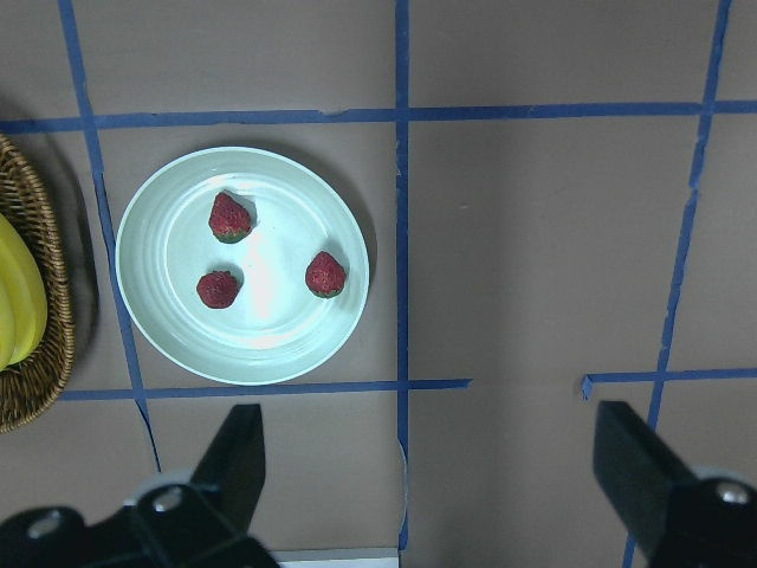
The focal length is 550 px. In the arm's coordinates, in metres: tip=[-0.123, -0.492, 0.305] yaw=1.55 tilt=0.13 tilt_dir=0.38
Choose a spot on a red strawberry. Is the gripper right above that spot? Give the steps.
Red strawberry: at (324, 275)
Going straight down, the gripper lands at: (391, 211)
Error right in the picture ≈ -0.053 m
Error up in the picture ≈ -0.043 m
Picture right, in the arm's axes = (cos(yaw), sin(yaw)) = (cos(1.55), sin(1.55)) = (0.021, 1.000)
Picture up, in the arm's axes = (-sin(yaw), cos(yaw)) = (-1.000, 0.021)
Move = error right × picture right + error up × picture up = -0.053 × (0.021, 1.000) + (-0.043) × (-1.000, 0.021) = (0.042, -0.054) m
Goal = tip + move = (-0.123, -0.492) + (0.042, -0.054) = (-0.081, -0.546) m
Length of the move = √(0.042² + (-0.054)²) = 0.068 m
Lined up (within 0.02 m)? 0.068 ≥ 0.02, so no
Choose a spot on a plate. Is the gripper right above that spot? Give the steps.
Plate: at (277, 331)
Going straight down, the gripper lands at: (391, 211)
Error right in the picture ≈ -0.099 m
Error up in the picture ≈ -0.100 m
Picture right, in the arm's axes = (cos(yaw), sin(yaw)) = (cos(1.55), sin(1.55)) = (0.021, 1.000)
Picture up, in the arm's axes = (-sin(yaw), cos(yaw)) = (-1.000, 0.021)
Move = error right × picture right + error up × picture up = -0.099 × (0.021, 1.000) + (-0.100) × (-1.000, 0.021) = (0.098, -0.101) m
Goal = tip + move = (-0.123, -0.492) + (0.098, -0.101) = (-0.025, -0.593) m
Length of the move = √(0.098² + (-0.101)²) = 0.141 m
Lined up (within 0.02 m)? 0.141 ≥ 0.02, so no
